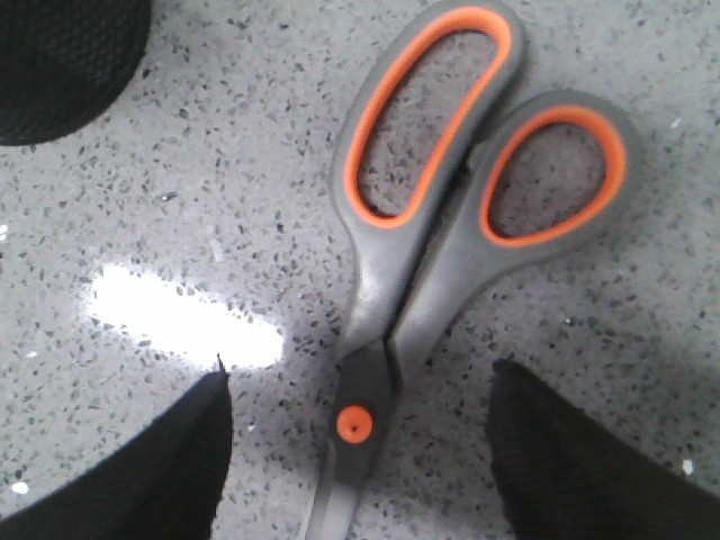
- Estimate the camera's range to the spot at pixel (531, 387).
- 0.100 m
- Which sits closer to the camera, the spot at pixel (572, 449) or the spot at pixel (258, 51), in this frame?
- The spot at pixel (572, 449)
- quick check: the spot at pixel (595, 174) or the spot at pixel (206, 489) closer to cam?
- The spot at pixel (206, 489)
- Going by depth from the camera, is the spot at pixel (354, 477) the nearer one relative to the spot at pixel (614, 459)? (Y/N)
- N
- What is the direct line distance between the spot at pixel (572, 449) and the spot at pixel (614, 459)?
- 0.006 m
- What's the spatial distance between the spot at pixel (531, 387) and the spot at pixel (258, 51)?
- 0.122 m
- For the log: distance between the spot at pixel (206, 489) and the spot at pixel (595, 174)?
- 0.128 m
